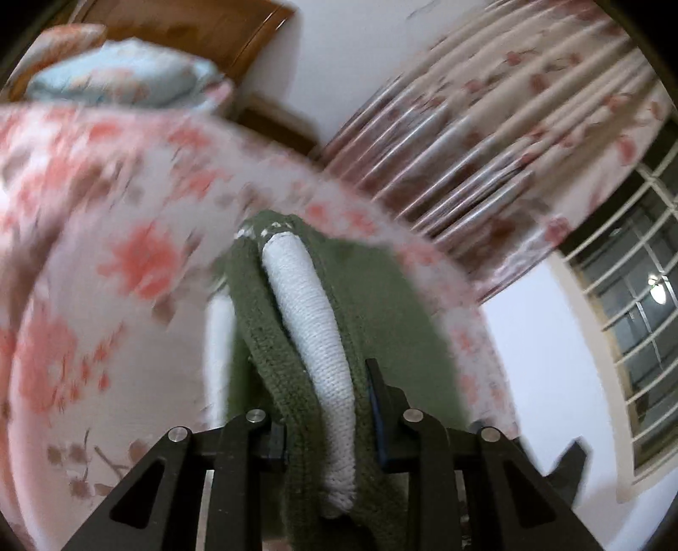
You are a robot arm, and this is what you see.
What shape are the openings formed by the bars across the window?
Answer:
The openings formed by the window bars are rectangular.
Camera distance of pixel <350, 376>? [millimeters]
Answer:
102 millimetres.
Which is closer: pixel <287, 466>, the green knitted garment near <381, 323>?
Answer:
Pixel <287, 466>.
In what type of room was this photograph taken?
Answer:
A bedroom
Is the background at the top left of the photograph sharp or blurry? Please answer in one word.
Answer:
Blurry
